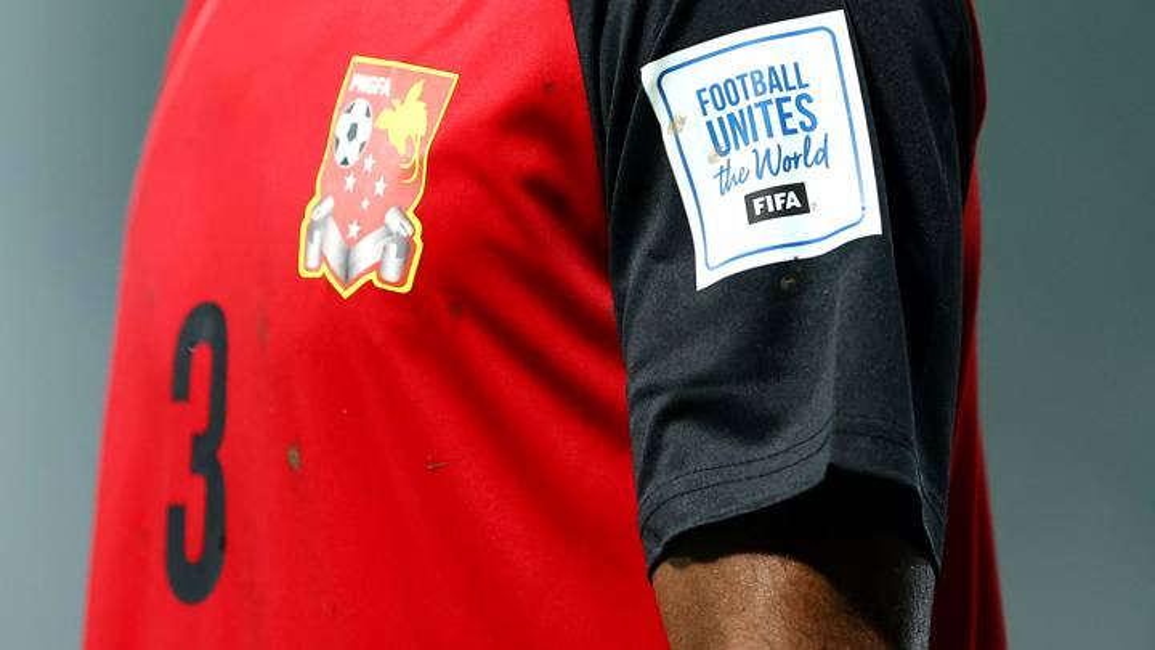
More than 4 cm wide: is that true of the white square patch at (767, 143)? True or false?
true
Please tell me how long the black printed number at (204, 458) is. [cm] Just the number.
11.9
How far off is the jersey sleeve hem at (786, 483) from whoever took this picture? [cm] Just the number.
74.6
